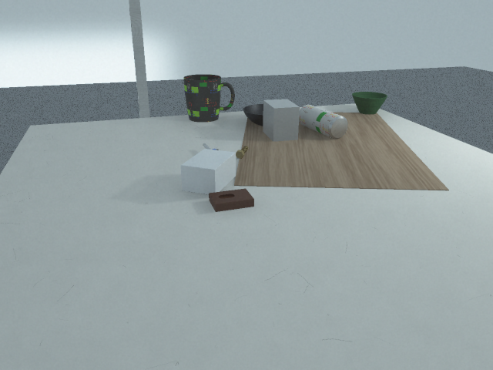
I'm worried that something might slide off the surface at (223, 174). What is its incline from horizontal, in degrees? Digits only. 90
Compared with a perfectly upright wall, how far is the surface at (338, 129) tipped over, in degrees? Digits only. 0
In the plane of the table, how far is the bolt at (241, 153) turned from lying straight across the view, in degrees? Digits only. 72
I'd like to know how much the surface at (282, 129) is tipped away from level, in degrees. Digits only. 90
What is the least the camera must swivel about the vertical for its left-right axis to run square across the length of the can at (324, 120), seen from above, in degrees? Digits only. 27
